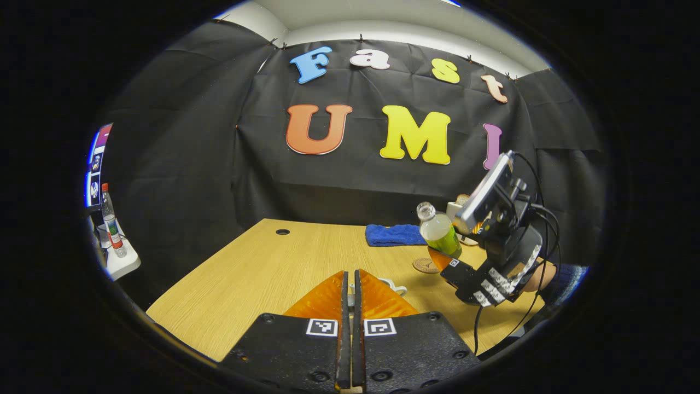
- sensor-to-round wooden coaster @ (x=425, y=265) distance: 16.6 inches
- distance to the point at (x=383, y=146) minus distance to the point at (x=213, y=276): 18.7 inches
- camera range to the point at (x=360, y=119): 29.6 inches
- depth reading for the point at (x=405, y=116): 28.5 inches
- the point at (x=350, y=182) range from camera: 29.7 inches
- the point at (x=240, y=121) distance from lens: 27.5 inches
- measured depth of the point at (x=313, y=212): 30.7 inches
